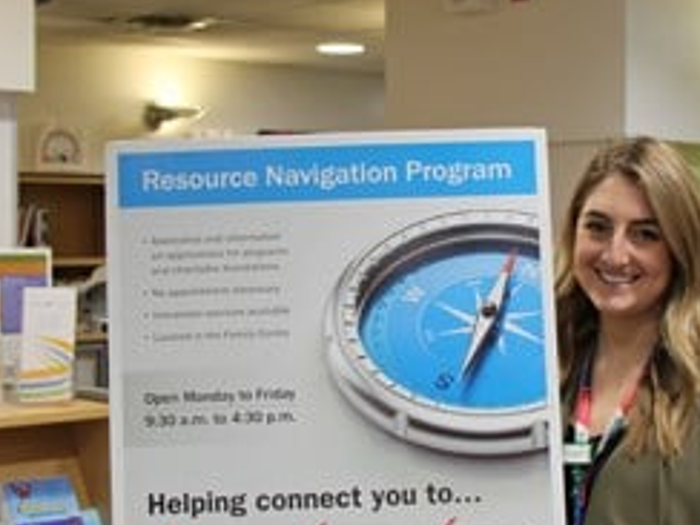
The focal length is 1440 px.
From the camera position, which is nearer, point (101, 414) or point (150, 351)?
point (150, 351)

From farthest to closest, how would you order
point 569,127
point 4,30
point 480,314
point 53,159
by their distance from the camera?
point 53,159 → point 569,127 → point 4,30 → point 480,314

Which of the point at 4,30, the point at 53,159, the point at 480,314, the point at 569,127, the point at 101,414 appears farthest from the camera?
the point at 53,159

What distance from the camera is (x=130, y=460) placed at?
199cm

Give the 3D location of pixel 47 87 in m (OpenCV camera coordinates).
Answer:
(-1.65, -0.95, 7.99)

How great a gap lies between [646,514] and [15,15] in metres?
2.22

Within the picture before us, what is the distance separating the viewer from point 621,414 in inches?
80.8

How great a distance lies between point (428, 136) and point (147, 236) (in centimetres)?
42

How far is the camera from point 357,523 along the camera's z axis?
1.98 metres

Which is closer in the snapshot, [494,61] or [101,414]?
[101,414]

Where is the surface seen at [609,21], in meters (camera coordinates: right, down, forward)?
(0.92, -0.85, 5.07)

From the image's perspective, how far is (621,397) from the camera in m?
2.09

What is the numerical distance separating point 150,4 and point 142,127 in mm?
1704

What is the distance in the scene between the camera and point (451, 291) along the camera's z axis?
78.4 inches

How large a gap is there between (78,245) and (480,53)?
3.24 m

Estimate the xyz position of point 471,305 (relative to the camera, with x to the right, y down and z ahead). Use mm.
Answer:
(169, 60, 1981)

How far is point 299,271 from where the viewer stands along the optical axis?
2.01 meters

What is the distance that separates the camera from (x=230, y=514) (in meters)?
1.98

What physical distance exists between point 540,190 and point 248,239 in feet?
1.36

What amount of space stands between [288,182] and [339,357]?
0.85 ft

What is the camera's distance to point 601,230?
6.77 feet

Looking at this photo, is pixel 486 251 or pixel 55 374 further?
pixel 55 374

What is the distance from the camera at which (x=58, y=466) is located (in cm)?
314
